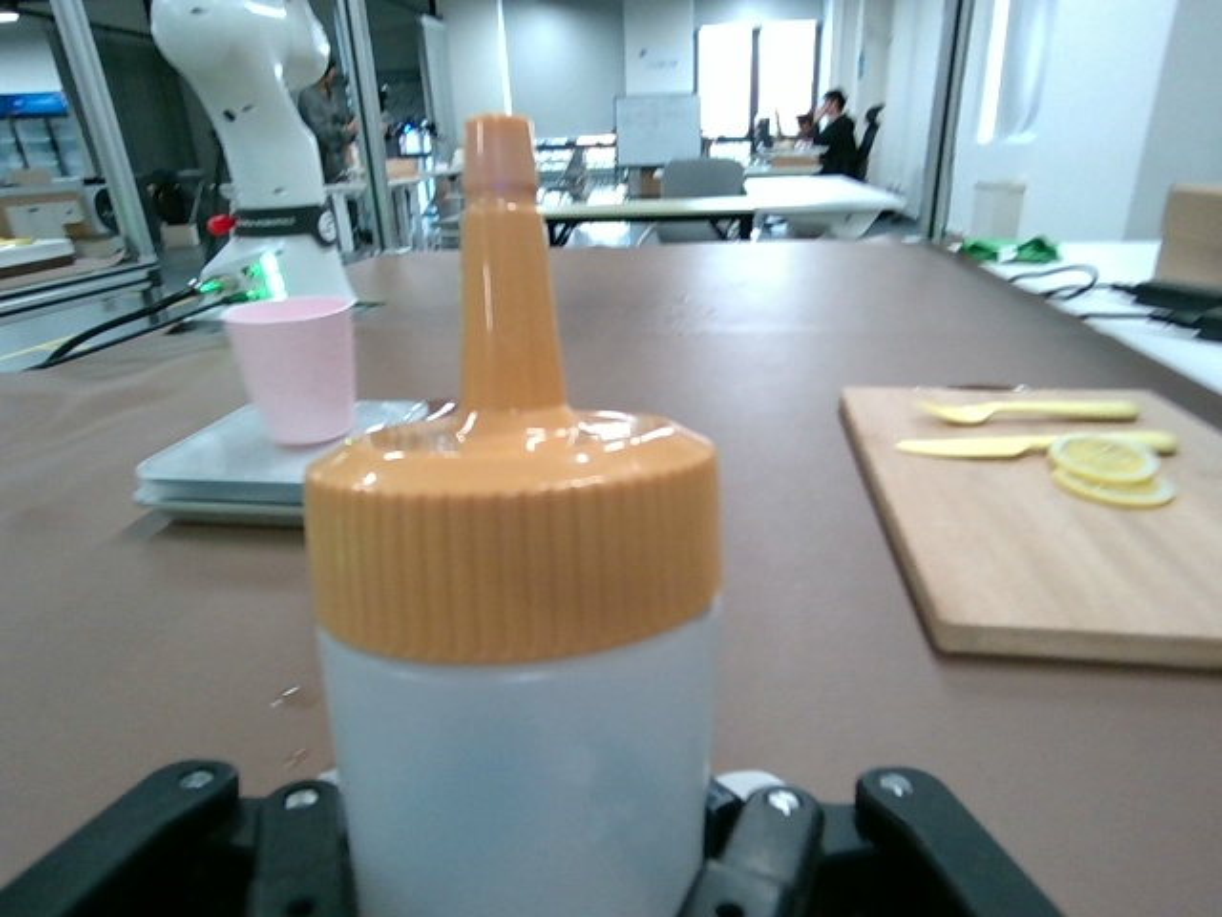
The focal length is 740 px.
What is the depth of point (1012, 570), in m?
0.351
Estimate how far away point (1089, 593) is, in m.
0.332
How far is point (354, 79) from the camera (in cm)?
154.6
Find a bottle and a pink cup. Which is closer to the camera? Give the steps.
Bottle: pixel (516, 554), depth ≈ 7.2 cm
Pink cup: pixel (294, 348), depth ≈ 43.8 cm
Compare the depths: 7.2 < 43.8
Closer to the camera: bottle
